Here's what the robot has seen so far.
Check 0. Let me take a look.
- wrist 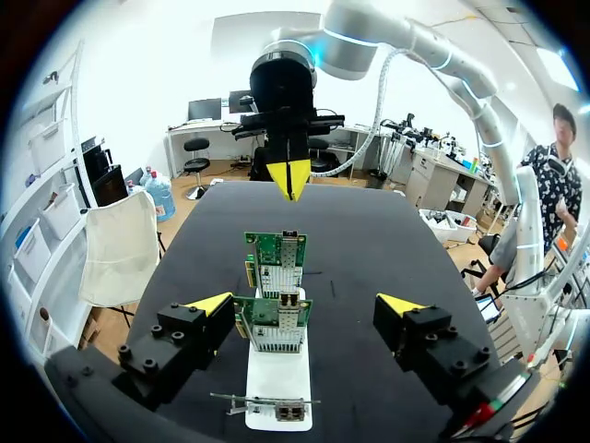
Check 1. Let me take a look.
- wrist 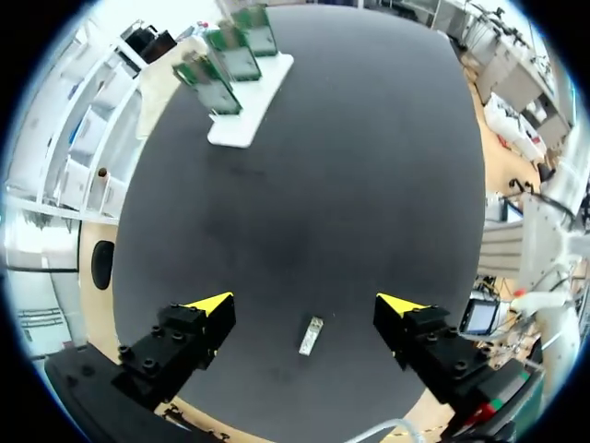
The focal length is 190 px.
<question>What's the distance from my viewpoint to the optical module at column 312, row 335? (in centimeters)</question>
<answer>21.2 centimetres, roughly.</answer>
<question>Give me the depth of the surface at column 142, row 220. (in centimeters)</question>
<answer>Maybe 27.6 centimetres.</answer>
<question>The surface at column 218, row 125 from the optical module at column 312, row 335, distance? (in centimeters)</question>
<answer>Roughly 34.4 centimetres.</answer>
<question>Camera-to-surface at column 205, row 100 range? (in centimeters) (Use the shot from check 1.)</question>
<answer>It's roughly 19.9 centimetres from the lens.</answer>
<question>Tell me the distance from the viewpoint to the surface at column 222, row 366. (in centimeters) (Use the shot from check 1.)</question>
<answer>The camera is 22.4 centimetres from the surface at column 222, row 366.</answer>
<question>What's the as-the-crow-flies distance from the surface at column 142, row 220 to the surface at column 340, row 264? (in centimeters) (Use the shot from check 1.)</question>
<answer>roughly 36.1 centimetres</answer>
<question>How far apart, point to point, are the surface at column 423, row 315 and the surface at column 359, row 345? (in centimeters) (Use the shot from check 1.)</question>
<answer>I get 18.3 centimetres.</answer>
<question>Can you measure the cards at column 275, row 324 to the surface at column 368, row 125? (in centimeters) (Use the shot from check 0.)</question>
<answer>My estimate is 301.4 centimetres.</answer>
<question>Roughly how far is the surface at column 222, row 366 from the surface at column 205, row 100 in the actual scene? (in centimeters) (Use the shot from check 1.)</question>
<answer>Estimated: 39.2 centimetres.</answer>
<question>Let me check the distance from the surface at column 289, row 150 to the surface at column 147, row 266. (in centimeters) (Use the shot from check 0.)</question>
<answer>They're about 100.4 centimetres apart.</answer>
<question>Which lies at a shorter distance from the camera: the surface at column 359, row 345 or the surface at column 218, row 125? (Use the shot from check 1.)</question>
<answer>The surface at column 359, row 345 is closest.</answer>
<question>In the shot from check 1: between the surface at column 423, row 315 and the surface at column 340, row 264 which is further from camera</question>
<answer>The surface at column 340, row 264 lies farther out.</answer>
